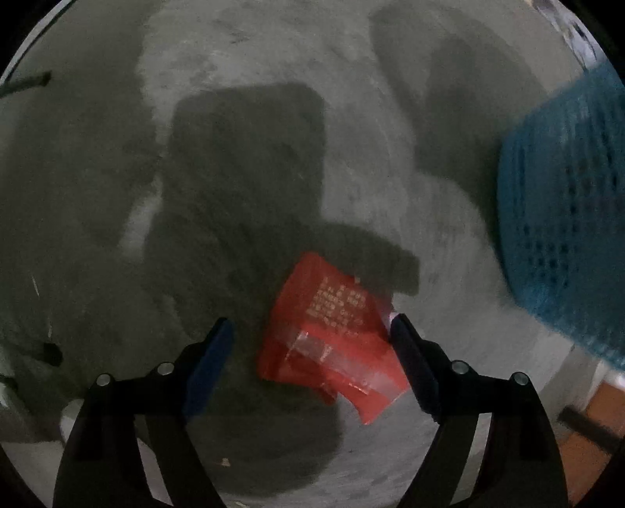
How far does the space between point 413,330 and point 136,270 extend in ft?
0.49

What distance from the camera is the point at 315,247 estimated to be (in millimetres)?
118

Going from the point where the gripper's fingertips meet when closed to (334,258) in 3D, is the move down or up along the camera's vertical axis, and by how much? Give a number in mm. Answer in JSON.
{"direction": "up", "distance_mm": 36}

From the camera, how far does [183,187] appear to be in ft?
0.36

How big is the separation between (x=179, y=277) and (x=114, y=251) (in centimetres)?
4.9

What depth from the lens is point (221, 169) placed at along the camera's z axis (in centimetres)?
11.1

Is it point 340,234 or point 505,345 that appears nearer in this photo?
point 340,234

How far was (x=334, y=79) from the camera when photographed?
107 millimetres

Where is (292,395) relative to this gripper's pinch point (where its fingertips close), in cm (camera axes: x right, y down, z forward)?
(-1.2, 4.7, 0.0)

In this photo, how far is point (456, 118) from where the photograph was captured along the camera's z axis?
12.1cm

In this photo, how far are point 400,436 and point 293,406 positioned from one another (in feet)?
0.32

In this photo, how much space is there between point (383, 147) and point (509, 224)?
9.5 cm

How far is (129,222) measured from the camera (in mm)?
108

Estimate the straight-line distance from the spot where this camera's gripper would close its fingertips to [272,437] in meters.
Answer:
0.09

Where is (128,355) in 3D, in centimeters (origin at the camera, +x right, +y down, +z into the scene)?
(-12.0, 6.5, 11.4)

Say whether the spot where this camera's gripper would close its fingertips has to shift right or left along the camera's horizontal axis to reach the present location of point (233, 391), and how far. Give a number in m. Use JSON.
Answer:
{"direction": "left", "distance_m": 0.048}

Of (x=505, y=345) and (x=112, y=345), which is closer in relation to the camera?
(x=112, y=345)

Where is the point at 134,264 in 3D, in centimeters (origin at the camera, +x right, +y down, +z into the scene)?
(-10.1, 0.4, 11.2)

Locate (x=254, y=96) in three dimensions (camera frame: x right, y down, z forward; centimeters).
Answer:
(-3.0, -8.6, 10.5)

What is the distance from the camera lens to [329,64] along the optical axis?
0.346ft

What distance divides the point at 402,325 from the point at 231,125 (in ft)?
0.43

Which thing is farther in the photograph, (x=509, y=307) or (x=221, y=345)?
(x=509, y=307)

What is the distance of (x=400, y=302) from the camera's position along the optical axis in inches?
5.06

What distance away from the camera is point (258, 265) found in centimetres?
11.8

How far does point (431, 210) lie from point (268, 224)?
9.3 centimetres
